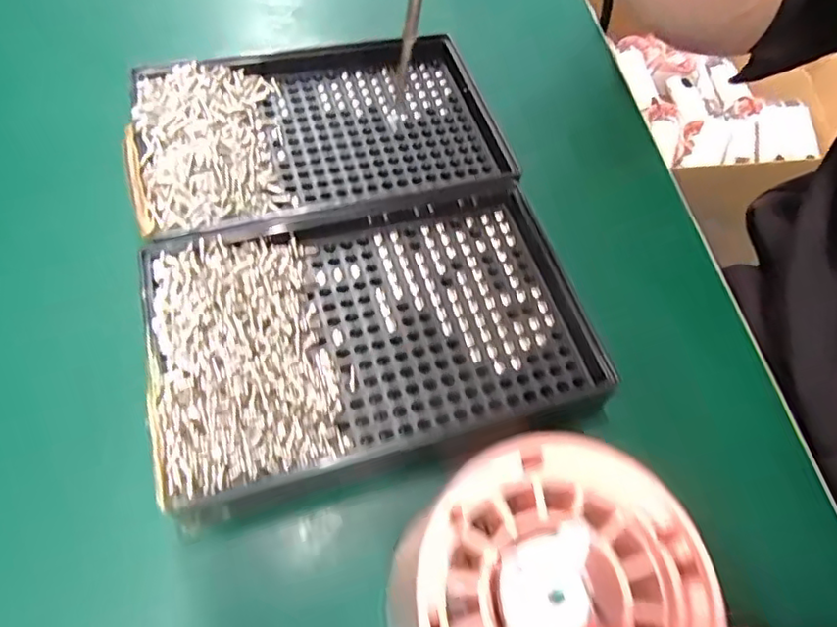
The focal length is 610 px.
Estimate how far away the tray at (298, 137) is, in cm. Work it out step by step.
Opposite edges: (125, 163), (495, 124)
True size: about 14.5 cm
Size in pixels = sqrt((495 - 125)^2 + (163 - 124)^2) = 372 px
Depth = focal length * true size / size in pixels = 610 * 14.5 / 372 = 23.8 cm
